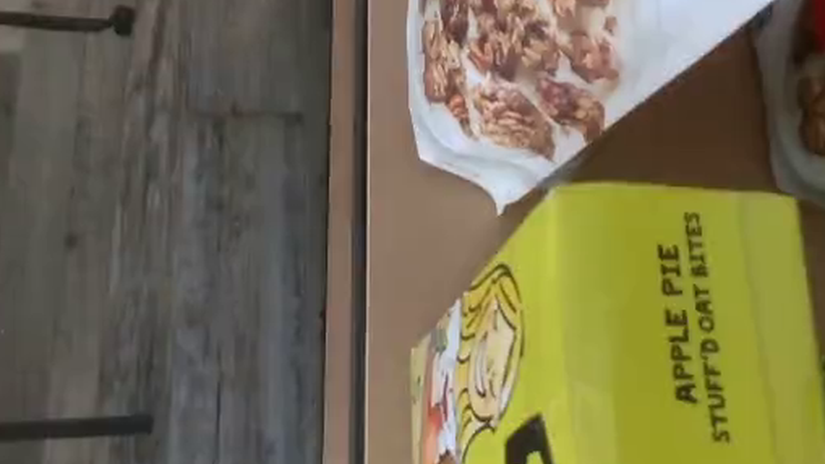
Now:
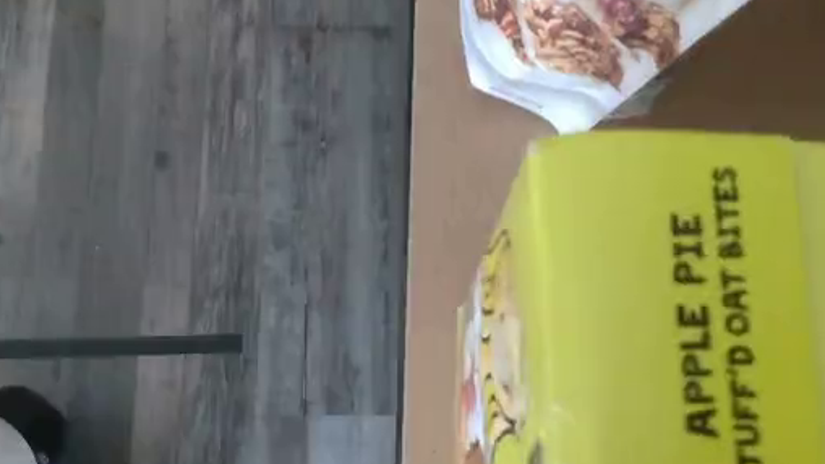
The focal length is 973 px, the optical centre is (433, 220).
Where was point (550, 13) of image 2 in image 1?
[495, 97]
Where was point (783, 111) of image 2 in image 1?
[679, 182]
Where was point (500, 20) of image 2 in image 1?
[448, 102]
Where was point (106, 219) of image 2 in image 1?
[13, 301]
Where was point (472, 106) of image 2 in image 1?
[417, 178]
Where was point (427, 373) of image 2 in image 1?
[387, 408]
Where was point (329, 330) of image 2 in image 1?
[242, 408]
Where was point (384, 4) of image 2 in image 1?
[296, 91]
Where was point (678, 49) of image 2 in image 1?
[602, 126]
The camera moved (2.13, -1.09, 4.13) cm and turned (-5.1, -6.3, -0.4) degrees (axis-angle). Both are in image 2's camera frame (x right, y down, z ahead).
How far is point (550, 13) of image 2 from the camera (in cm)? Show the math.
Same point in image 1: (495, 97)
Lens distortion: small
Without the rotation = (495, 97) rotated by (5.1, 6.3, 0.4) degrees = (607, 6)
Disparity in x = 607 - 550 = 57 px
Pixels from centre = 607 - 433 = 174 px
Depth = (focal length × move right - pixels from centre × move ahead) / disparity = (973 × 2.13 - 174 × 4.13) / 57 = (2072.49 - 718.62) / 57 = 1353.87 / 57 = 23.8 cm
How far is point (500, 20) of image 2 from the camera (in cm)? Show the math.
Same point in image 1: (448, 102)
Lens distortion: small
Without the rotation = (448, 102) rotated by (5.1, 6.3, 0.4) degrees = (558, 12)
Disparity in x = 558 - 500 = 58 px
Pixels from centre = 558 - 433 = 125 px
Depth = (focal length × move right - pixels from centre × move ahead) / disparity = (973 × 2.13 - 125 × 4.13) / 58 = (2072.49 - 516.25) / 58 = 1556.24 / 58 = 26.8 cm
